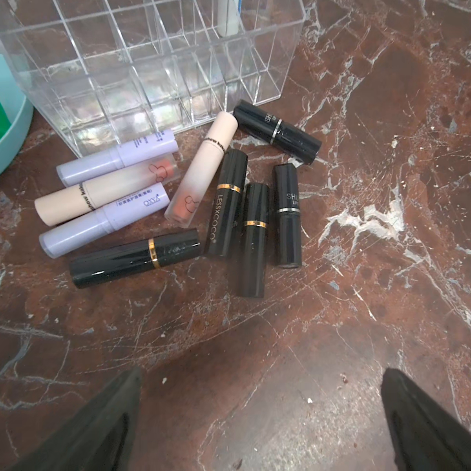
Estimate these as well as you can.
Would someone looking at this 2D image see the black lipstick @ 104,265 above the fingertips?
yes
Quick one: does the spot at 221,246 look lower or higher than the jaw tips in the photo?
higher
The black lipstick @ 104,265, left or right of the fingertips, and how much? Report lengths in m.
0.096 left
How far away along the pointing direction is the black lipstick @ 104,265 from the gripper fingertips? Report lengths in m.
0.077
